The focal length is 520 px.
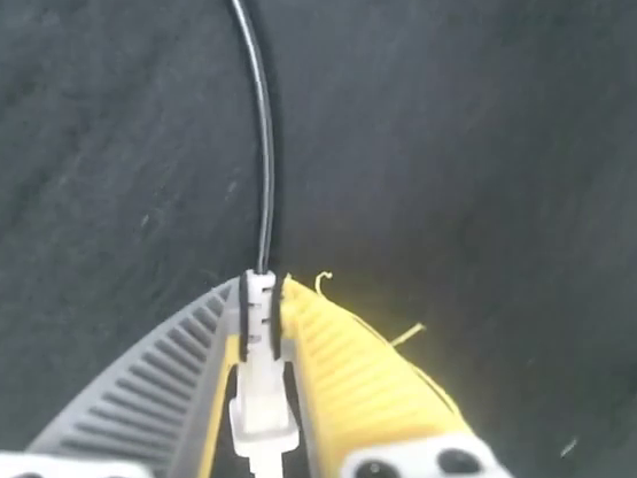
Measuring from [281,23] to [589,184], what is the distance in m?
0.08

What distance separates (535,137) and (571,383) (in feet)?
0.23

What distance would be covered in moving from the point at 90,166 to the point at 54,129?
1.0cm

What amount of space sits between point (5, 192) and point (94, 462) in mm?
67

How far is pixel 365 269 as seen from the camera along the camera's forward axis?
126 mm

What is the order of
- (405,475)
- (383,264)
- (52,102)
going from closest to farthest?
(405,475), (52,102), (383,264)

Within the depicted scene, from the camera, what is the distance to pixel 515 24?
11.0 centimetres

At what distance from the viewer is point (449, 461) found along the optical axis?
0.257ft

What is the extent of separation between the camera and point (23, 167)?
110mm

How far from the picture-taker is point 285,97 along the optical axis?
110 millimetres

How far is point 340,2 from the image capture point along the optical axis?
0.343 feet

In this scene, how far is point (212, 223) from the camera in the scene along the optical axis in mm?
121

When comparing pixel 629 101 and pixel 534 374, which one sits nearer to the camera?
pixel 629 101

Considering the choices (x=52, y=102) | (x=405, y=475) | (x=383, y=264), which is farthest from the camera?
(x=383, y=264)

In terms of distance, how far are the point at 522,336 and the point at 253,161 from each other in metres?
0.08

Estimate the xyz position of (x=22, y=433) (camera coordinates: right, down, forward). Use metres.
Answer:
(-0.075, 0.049, 0.132)

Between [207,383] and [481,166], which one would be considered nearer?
[207,383]

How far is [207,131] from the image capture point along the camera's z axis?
113mm

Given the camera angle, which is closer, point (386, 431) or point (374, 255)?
point (386, 431)

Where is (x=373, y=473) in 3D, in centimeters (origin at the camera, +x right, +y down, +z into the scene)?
(0.8, 3.4, 7.8)

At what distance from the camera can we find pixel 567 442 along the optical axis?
0.15m

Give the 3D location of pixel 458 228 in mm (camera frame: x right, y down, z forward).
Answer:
(33, -3, 125)

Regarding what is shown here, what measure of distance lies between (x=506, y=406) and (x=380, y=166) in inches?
3.03
